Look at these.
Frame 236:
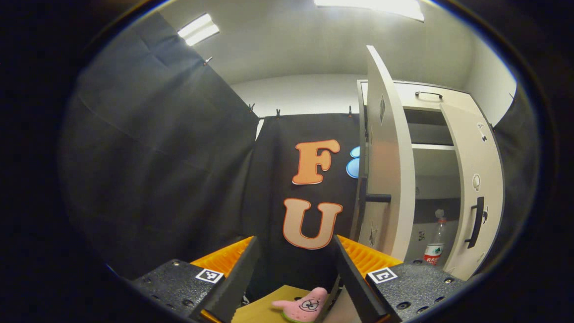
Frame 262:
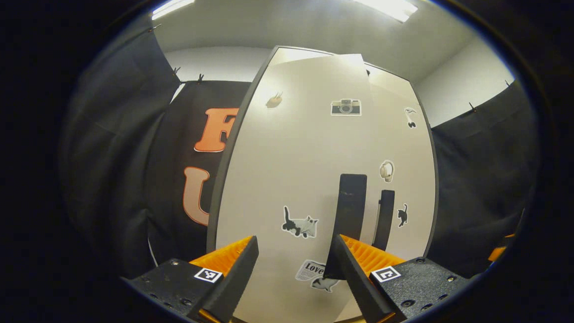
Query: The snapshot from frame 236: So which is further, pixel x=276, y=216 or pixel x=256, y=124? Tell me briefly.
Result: Looks like pixel x=256, y=124.
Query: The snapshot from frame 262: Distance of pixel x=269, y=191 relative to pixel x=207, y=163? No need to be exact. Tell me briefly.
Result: 588 millimetres or so.
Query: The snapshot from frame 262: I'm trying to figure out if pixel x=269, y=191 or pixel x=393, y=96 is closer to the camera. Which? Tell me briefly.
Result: It's pixel x=269, y=191.
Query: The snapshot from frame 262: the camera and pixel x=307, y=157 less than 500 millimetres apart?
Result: yes
